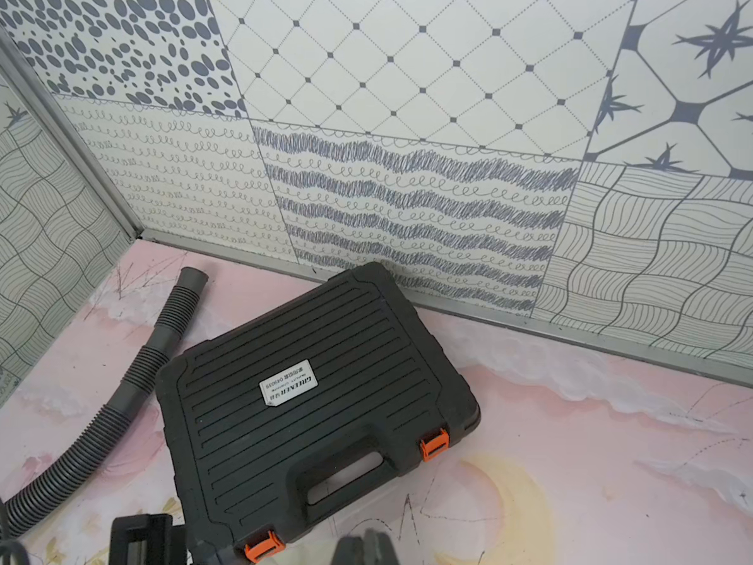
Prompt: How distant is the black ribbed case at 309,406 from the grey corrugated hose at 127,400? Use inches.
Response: It comes to 11.4 inches.

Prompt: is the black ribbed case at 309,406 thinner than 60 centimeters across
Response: Yes

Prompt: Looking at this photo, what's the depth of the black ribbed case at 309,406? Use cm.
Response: Around 53.3 centimeters.

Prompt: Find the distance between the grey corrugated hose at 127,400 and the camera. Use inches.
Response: Approximately 24.4 inches.

